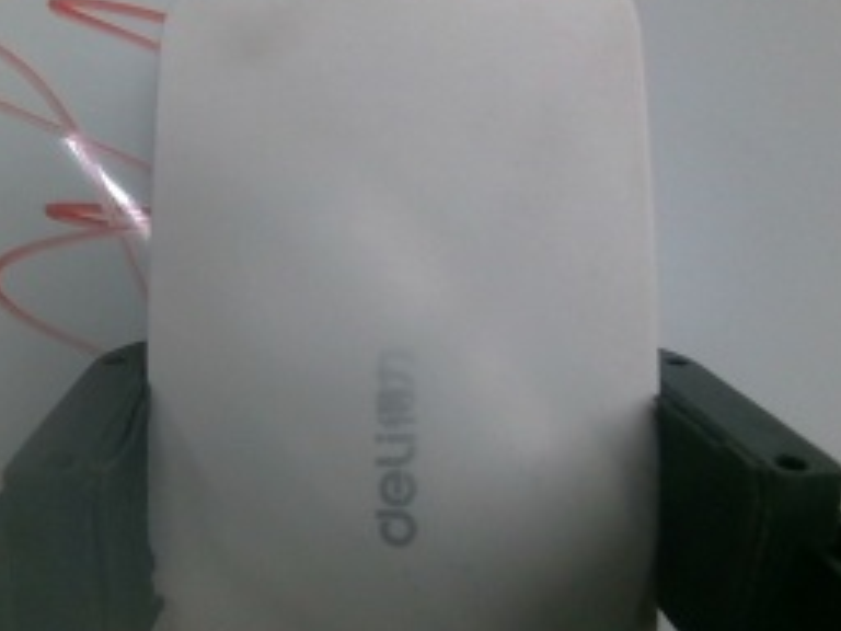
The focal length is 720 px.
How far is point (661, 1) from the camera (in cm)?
12.1
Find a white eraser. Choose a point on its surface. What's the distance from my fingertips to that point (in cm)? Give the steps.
Where the fingertips would meet: pixel (377, 386), depth: about 11.2 cm
White eraser: pixel (399, 330), depth: about 7.8 cm
Forward = object depth - fingertip depth = 7.8 - 11.2 = -3.4 cm
Right of the fingertips: about 0.0 cm
Down from the fingertips: about -0.8 cm
Straight-line distance = sqrt(forward^2 + right^2 + down^2) = sqrt((-3.4)^2 + 0.0^2 + (-0.8)^2) = 3.5 cm
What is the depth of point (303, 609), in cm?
7.7
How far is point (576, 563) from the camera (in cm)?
7.6
